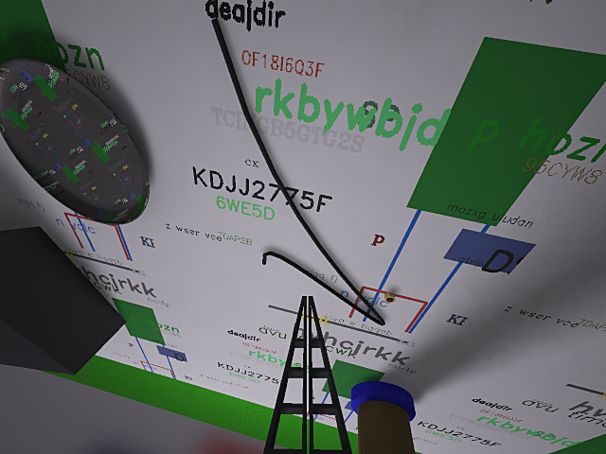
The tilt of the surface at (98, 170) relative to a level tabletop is 0 degrees.
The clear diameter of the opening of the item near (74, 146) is 0.139 m.
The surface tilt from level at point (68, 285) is 90 degrees.
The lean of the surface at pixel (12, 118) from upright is 66 degrees.
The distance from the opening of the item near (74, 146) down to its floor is 0.008 m.
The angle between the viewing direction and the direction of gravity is 33 degrees.
